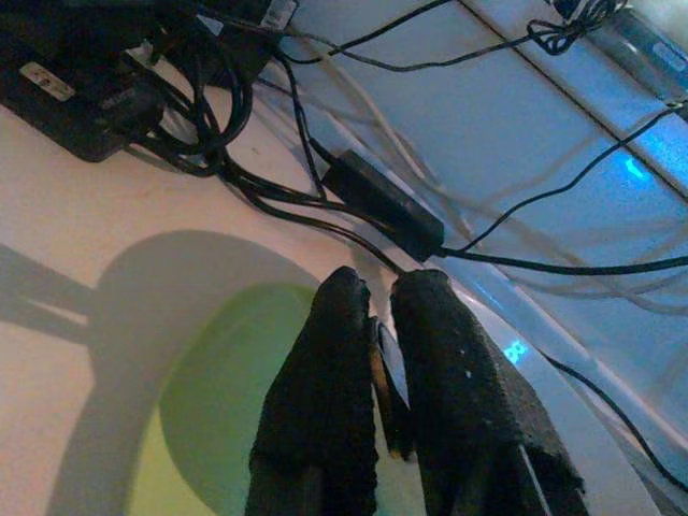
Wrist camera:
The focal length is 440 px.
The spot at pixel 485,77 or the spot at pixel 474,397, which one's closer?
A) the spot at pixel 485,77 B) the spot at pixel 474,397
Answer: B
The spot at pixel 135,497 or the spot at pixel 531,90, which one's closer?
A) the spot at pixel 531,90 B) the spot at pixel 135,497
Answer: B
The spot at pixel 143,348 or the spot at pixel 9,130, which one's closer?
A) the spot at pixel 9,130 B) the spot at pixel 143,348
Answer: B
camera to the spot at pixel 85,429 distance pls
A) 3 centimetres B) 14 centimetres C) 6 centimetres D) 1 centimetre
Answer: B
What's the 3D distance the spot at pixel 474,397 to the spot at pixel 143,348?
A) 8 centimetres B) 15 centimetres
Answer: B
